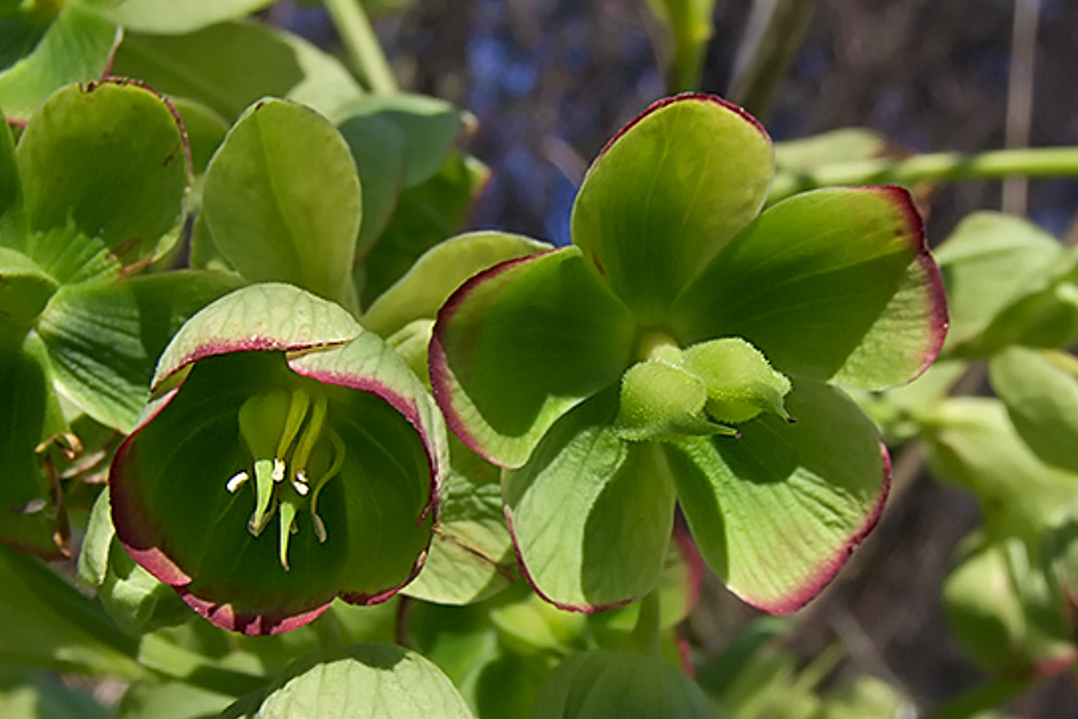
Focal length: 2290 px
**Question:** Would you mind estimating how wide the helleborus foetidus flower at pixel [694, 367] is?
**Answer:** 0.032 m.

**Question:** Work out how far the helleborus foetidus flower at pixel [694, 367] is from the camera's viewpoint.
**Answer:** 0.142 m.

